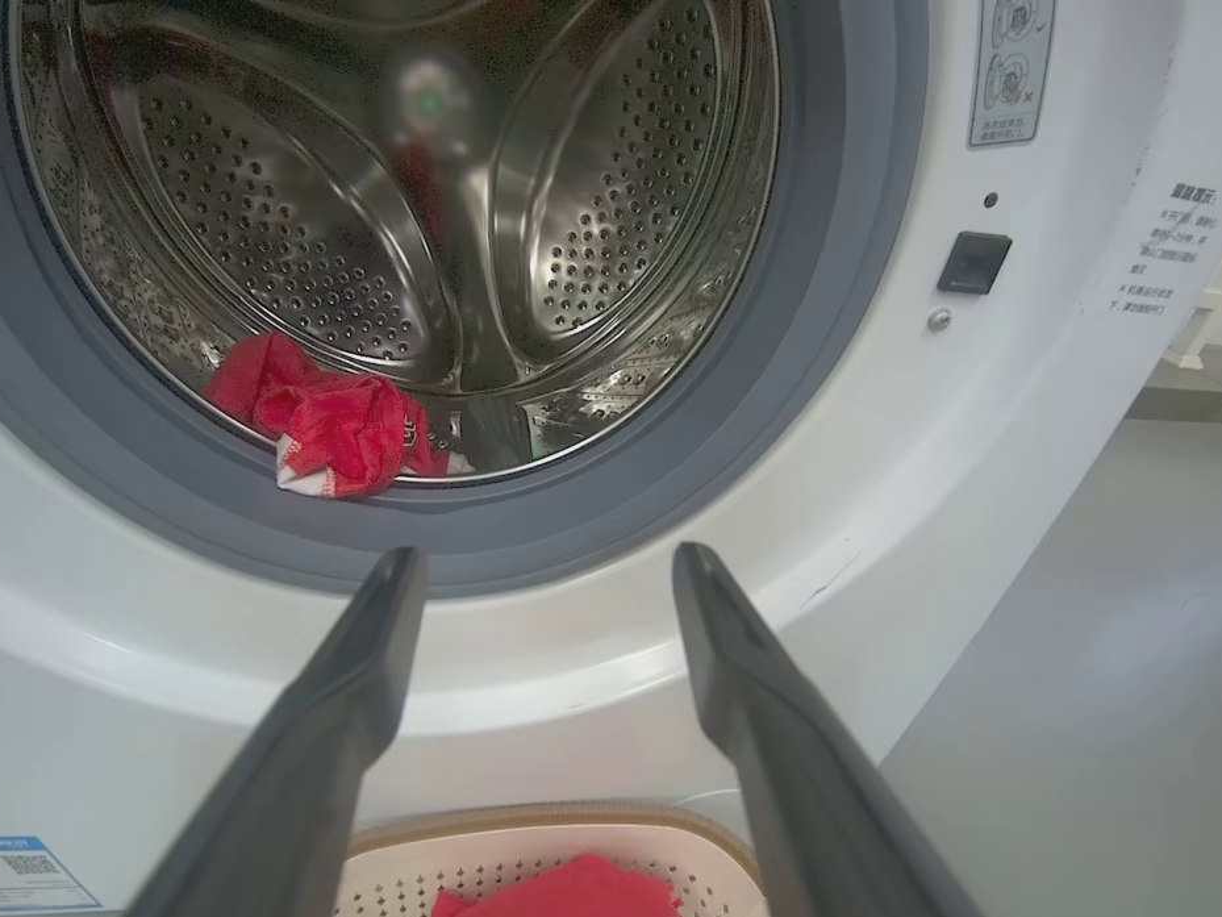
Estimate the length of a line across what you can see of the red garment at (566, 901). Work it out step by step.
Real size: about 15.3 cm
Endpoints: (437, 901), (676, 901)
Size in pixels = 676 - 437 = 239 px
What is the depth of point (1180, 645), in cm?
79.2
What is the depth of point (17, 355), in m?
0.22
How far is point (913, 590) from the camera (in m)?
0.33
